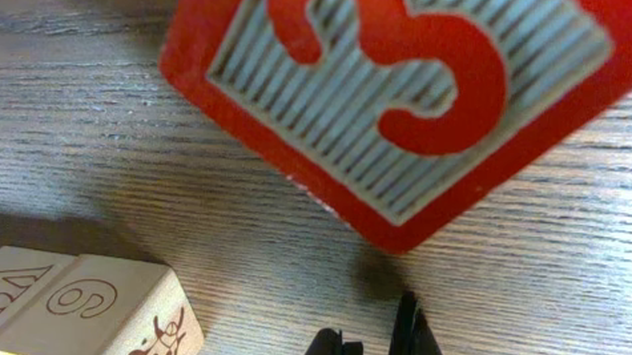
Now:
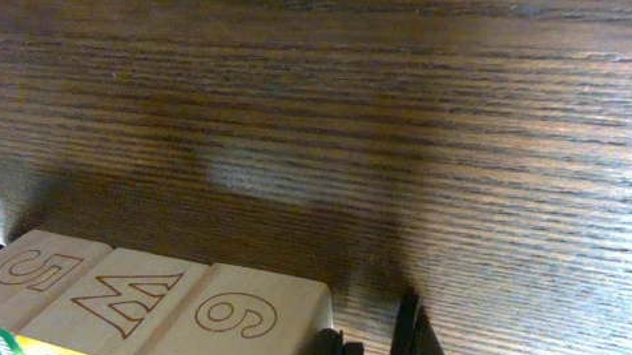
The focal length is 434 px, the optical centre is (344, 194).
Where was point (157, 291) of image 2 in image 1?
[25, 283]
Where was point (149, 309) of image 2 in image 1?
[14, 298]
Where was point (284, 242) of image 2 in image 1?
[121, 233]
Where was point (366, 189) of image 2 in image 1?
[162, 183]
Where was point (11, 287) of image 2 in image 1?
out of view
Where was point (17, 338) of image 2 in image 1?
out of view
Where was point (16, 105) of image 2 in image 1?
out of view
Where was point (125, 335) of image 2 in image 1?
out of view
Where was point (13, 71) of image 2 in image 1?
out of view
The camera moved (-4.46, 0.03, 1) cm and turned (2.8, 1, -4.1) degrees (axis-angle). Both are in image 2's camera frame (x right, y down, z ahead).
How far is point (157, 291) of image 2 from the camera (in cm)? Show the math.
Same point in image 1: (25, 283)
Lens distortion: small
Without the rotation = (25, 283) rotated by (-2.8, -1, 4.1) degrees = (3, 283)
Disparity in x = 3 - 157 = -154 px
Pixels from centre = 3 - 344 = -341 px
Depth = (focal length * move right - pixels from centre * move ahead) / disparity = (434 * (-4.46) - (-341) * 1) / (-154) = (-1935.64 - (-341)) / (-154) = -1594.64 / (-154) = 10.4 cm
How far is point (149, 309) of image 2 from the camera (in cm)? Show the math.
Same point in image 1: (14, 298)
Lens distortion: small
Without the rotation = (14, 298) rotated by (-2.8, -1, 4.1) degrees = (-10, 297)
Disparity in x = -10 - 149 = -159 px
Pixels from centre = -10 - 344 = -354 px
Depth = (focal length * move right - pixels from centre * move ahead) / disparity = (434 * (-4.46) - (-354) * 1) / (-159) = (-1935.64 - (-354)) / (-159) = -1581.64 / (-159) = 9.9 cm
